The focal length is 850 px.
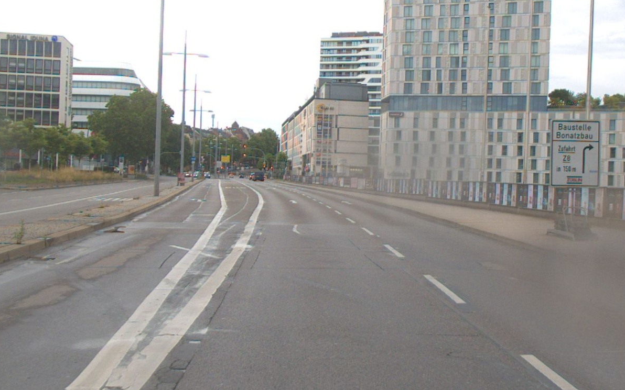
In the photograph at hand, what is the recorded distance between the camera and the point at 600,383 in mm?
6241

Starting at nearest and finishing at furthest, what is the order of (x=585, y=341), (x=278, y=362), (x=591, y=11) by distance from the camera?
(x=278, y=362), (x=585, y=341), (x=591, y=11)

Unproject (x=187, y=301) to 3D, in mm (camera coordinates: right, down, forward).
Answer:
(-1498, 1214, 10199)

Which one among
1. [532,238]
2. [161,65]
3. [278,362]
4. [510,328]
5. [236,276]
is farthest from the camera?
[161,65]

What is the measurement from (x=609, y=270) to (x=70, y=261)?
30.0ft

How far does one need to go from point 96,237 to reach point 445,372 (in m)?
14.1

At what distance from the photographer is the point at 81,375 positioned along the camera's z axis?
6550mm

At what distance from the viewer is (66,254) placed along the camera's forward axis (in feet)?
51.5

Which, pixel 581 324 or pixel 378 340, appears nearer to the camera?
pixel 378 340

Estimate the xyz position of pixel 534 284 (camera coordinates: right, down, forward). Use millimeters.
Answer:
(3166, 1223, 12021)

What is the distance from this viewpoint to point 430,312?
9665 millimetres

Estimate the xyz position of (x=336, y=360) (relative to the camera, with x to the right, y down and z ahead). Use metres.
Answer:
(0.20, 1.31, 7.00)

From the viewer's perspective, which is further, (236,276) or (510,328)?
(236,276)

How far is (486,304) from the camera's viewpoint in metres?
10.2

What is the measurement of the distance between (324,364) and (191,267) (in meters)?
7.44

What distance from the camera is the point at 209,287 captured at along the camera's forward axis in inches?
448

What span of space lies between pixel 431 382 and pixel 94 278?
23.5 feet

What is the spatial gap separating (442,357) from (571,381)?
118 centimetres

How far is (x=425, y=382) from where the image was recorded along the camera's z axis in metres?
6.21

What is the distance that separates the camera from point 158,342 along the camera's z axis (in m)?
7.69

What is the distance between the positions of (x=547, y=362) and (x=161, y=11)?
146 ft

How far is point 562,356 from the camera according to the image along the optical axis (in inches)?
283

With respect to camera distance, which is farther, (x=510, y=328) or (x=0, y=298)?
(x=0, y=298)
